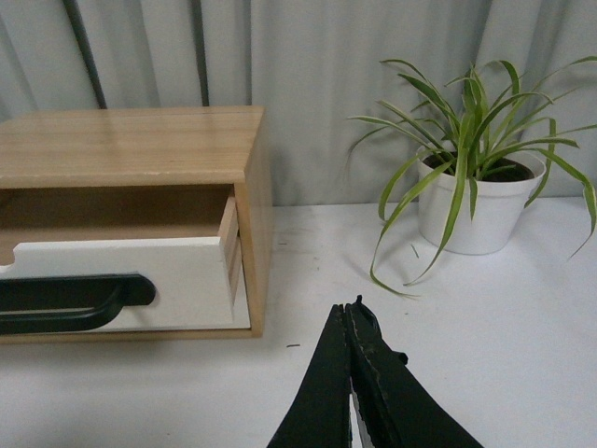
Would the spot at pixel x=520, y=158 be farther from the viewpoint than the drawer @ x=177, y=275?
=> Yes
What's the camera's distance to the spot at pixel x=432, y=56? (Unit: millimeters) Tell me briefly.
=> From the viewpoint of this photo, the spot at pixel x=432, y=56 is 583 mm away.
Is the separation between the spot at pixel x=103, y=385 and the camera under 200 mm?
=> No
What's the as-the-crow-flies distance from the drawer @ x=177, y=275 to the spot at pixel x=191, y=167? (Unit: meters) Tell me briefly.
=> A string stretched from the drawer @ x=177, y=275 to the spot at pixel x=191, y=167 would measure 0.113 m.
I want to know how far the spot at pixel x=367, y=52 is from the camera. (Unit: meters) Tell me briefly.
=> The spot at pixel x=367, y=52 is at a depth of 0.575 m.
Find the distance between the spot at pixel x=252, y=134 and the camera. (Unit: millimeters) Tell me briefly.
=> The spot at pixel x=252, y=134 appears at a camera distance of 427 mm.
